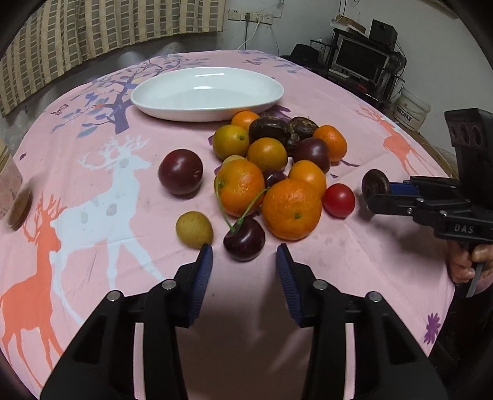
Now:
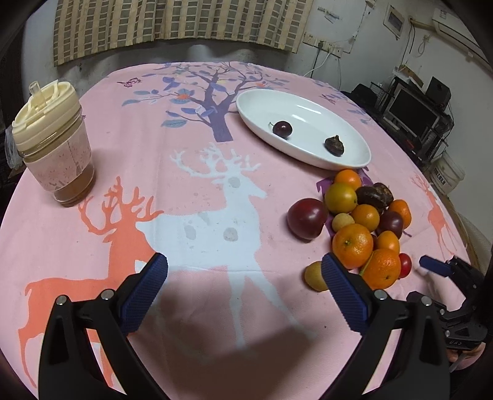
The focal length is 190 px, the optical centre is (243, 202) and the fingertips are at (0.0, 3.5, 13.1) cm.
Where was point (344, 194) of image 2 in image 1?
[228, 134]
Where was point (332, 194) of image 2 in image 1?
[216, 139]
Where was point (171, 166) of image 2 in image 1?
[78, 168]
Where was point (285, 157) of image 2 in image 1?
[176, 124]
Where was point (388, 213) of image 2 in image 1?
[305, 142]
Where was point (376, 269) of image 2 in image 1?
[273, 207]
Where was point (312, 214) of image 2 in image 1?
[177, 165]
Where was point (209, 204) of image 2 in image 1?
[99, 189]
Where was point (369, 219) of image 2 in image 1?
[266, 153]
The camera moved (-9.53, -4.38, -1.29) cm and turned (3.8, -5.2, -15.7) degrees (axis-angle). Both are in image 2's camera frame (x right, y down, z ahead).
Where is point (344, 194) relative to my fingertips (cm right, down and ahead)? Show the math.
Match in image 1: (228, 134)
Lens distortion: too large to triangulate
Depth: about 18.7 cm
Right of the camera: about 11.1 cm
Down from the camera: about -0.8 cm
Offset = (right, down, depth) - fingertips = (11.1, -0.8, 18.7) - (0.0, 3.5, 13.1) = (11.1, -4.3, 5.6) cm
Between the fingers? no
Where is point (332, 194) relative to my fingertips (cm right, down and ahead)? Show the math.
Match in image 1: (216, 139)
Lens distortion: too large to triangulate
Depth: about 19.6 cm
Right of the camera: about 9.9 cm
Down from the camera: about -0.9 cm
Offset = (right, down, depth) - fingertips = (9.9, -0.9, 19.6) - (0.0, 3.5, 13.1) = (9.9, -4.4, 6.5) cm
Between the fingers? no
